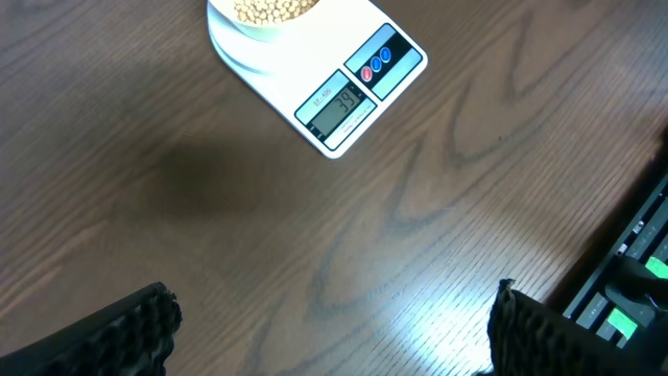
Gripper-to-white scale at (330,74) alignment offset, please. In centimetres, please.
The offset is 0.7 cm left and 2.5 cm up.

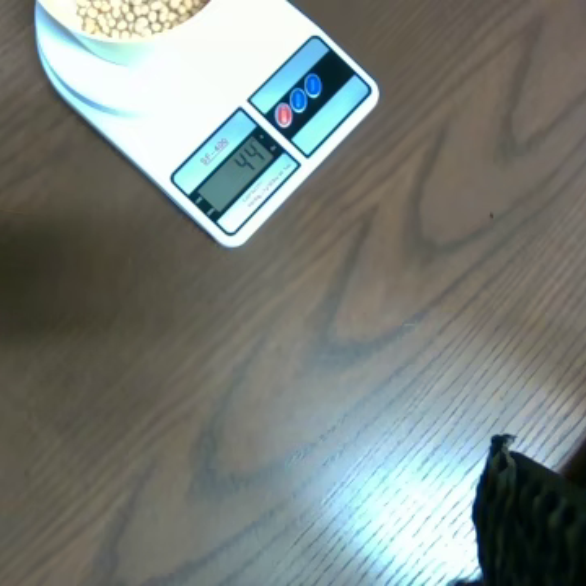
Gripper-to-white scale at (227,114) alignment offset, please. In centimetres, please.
The offset is 0.7 cm left and 2.5 cm up.

